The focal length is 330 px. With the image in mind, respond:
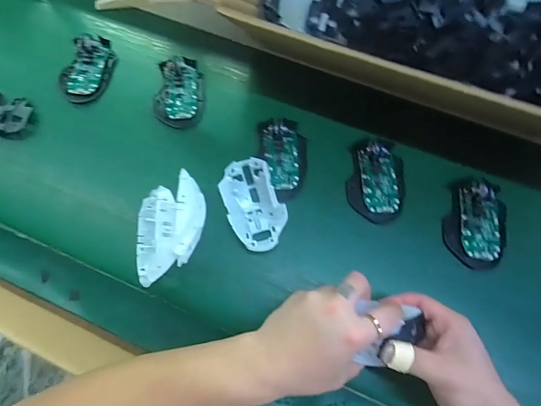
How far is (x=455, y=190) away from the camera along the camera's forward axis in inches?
17.67

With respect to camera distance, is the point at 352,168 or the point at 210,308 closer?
the point at 210,308

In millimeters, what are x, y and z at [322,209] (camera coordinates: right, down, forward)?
(69, 9, 448)

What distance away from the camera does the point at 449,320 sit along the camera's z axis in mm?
326

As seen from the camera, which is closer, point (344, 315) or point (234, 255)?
point (344, 315)

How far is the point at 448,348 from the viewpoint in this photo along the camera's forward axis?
1.023ft

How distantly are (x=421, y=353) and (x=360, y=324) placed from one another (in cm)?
7.3

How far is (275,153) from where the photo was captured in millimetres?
456

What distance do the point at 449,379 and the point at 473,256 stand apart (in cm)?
17.6

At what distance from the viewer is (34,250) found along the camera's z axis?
404 mm

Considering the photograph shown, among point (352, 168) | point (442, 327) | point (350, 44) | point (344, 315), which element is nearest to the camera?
point (344, 315)

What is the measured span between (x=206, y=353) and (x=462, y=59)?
48.9cm

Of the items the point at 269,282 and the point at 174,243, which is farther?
the point at 269,282

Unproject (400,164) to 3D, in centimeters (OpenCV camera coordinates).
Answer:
(17.5, -5.2, 45.8)

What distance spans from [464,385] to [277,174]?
29.3 centimetres

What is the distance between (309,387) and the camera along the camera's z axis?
11.08 inches

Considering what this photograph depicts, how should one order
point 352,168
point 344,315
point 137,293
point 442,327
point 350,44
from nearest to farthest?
point 344,315, point 442,327, point 137,293, point 352,168, point 350,44

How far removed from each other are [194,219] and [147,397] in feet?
0.581

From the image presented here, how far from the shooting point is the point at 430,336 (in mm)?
336

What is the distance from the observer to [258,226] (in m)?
0.412

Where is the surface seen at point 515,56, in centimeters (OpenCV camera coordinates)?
(32.8, -19.6, 46.2)

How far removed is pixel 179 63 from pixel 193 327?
37.0cm

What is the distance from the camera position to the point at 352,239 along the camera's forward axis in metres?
0.446
